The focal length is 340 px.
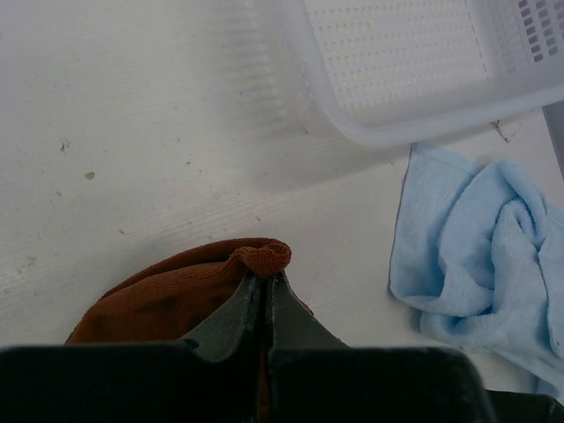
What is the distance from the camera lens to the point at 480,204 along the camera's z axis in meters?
0.38

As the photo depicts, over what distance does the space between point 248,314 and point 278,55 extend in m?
0.28

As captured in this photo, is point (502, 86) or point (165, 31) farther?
point (502, 86)

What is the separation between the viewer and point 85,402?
30mm

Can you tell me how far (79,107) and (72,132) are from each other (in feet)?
0.06

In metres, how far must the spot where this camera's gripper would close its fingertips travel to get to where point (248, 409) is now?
0.09

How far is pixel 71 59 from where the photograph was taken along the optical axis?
9.97 inches

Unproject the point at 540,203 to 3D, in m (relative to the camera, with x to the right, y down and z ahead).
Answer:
(0.283, -0.013, 0.380)

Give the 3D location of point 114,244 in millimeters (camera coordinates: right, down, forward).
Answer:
(-129, 22, 253)

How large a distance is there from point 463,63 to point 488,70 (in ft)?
0.13

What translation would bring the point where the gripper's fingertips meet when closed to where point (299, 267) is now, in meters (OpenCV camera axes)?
(0.018, 0.023, 0.157)

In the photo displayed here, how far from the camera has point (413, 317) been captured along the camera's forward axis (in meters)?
0.35

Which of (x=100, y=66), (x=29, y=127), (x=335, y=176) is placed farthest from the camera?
(x=335, y=176)

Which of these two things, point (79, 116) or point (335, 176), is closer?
point (79, 116)

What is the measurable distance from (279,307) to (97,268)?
0.671 ft

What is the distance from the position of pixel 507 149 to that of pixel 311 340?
448 mm

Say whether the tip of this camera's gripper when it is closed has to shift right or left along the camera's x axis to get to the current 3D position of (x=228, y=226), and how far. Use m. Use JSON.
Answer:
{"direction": "left", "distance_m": 0.041}

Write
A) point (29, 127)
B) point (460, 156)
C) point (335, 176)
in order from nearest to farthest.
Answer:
point (29, 127)
point (335, 176)
point (460, 156)

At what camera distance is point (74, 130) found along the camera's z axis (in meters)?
0.25

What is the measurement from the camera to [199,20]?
0.29 meters

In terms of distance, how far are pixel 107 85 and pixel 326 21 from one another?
21.1cm

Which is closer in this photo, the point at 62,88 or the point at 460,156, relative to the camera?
the point at 62,88

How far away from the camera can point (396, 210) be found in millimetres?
350

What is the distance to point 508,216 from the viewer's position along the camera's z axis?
1.244 feet

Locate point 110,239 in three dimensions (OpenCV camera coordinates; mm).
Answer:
(-131, 18, 253)

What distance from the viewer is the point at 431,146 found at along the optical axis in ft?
1.22

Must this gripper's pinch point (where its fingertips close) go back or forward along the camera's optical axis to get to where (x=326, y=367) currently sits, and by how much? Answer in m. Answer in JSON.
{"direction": "back", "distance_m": 0.116}
